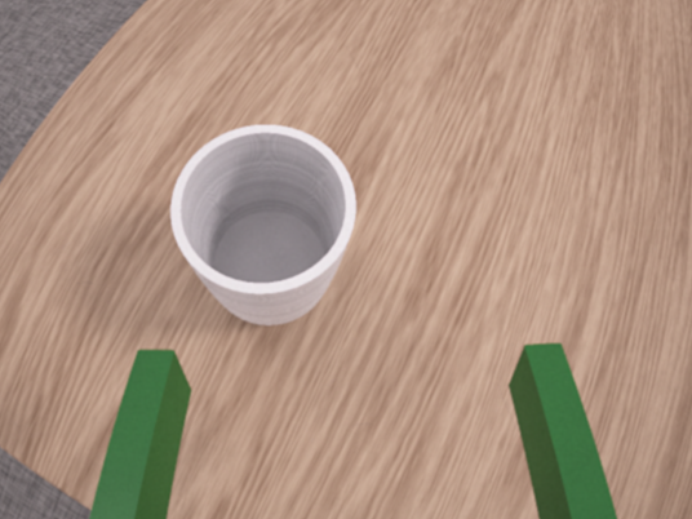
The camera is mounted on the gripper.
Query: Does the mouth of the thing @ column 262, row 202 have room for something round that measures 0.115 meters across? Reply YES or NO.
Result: NO.
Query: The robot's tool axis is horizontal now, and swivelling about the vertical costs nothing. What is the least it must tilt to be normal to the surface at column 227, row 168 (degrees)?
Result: 1 degree.
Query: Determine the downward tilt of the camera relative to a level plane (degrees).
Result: 70 degrees.
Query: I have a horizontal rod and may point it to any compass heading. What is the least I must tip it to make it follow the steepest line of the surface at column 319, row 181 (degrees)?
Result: 89 degrees.
